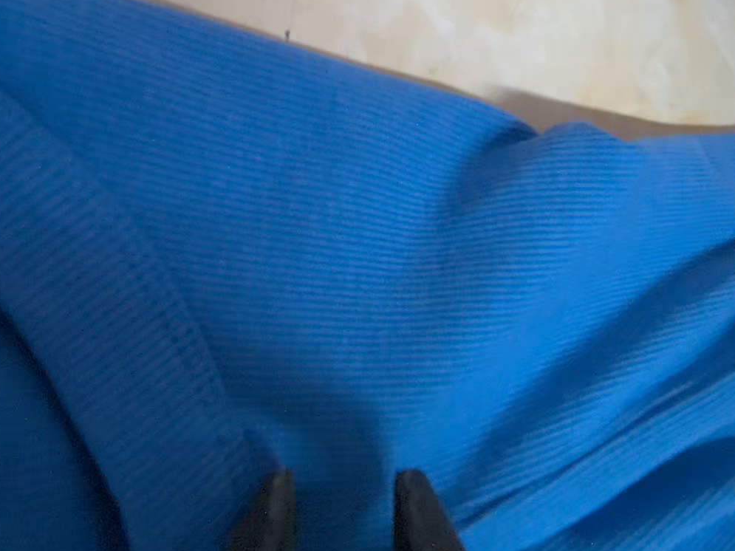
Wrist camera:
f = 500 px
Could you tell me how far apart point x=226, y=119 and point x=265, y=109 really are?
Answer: 0.008m
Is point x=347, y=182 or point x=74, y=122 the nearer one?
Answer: Point x=74, y=122
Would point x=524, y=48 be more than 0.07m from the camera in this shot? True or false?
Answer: True
